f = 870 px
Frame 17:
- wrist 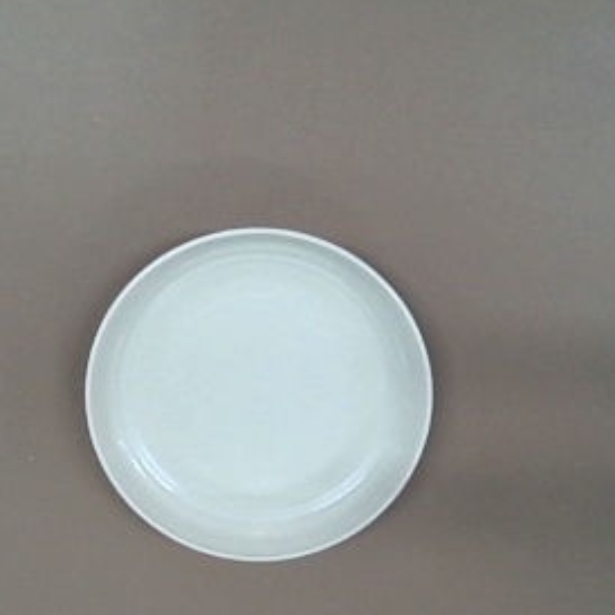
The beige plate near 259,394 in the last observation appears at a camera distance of 51.8 centimeters.
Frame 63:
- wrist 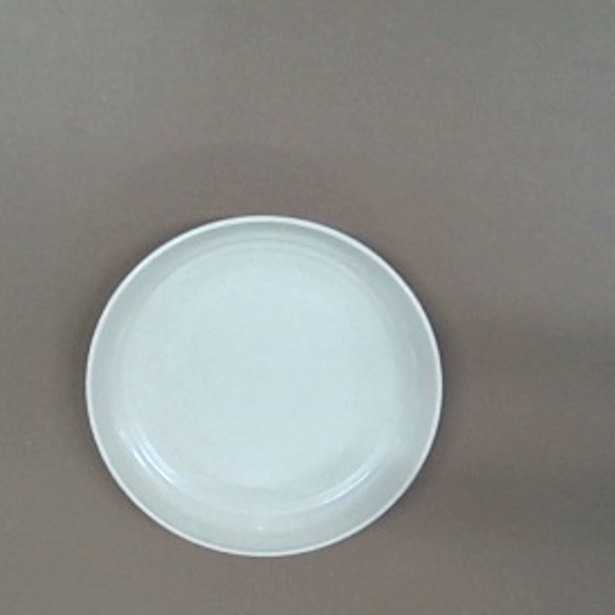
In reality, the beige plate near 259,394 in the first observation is 20.1 centimeters wide.
